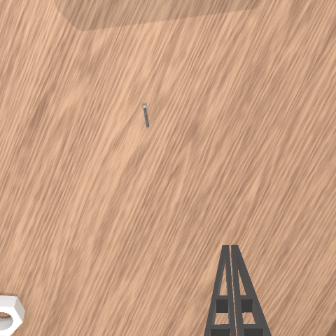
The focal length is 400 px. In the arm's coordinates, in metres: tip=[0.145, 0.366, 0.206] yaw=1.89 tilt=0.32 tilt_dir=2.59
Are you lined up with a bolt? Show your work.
Bolt: pixel (145, 115)
Going straight down, the gripper lands at: (157, 125)
Error right in the picture ≈ -0.010 m
Error up in the picture ≈ 0.012 m
Picture right, in the arm's axes = (cos(yaw), sin(yaw)) = (cos(1.89), sin(1.89)) = (-0.314, 0.949)
Picture up, in the arm's axes = (-sin(yaw), cos(yaw)) = (-0.949, -0.314)
Move = error right × picture right + error up × picture up = -0.010 × (-0.314, 0.949) + 0.012 × (-0.949, -0.314) = (-0.008, -0.013) m
New position = tip + move = (0.145, 0.366) + (-0.008, -0.013) = (0.137, 0.353) m
Length of the move = √((-0.008)² + (-0.013)²) = 0.015 m
Lined up (within 0.02 m)? 0.015 < 0.02, so yes
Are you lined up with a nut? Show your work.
Nut: pixel (0, 323)
Going straight down, the gripper lands at: (157, 125)
Error right in the picture ≈ -0.162 m
Error up in the picture ≈ -0.180 m
Picture right, in the arm's axes = (cos(yaw), sin(yaw)) = (cos(1.89), sin(1.89)) = (-0.314, 0.949)
Picture up, in the arm's axes = (-sin(yaw), cos(yaw)) = (-0.949, -0.314)
Move = error right × picture right + error up × picture up = -0.162 × (-0.314, 0.949) + (-0.180) × (-0.949, -0.314) = (0.222, -0.097) m
New position = tip + move = (0.145, 0.366) + (0.222, -0.097) = (0.367, 0.269) m
Length of the move = √(0.222² + (-0.097)²) = 0.242 m
Lined up (within 0.02 m)? 0.242 ≥ 0.02, so no
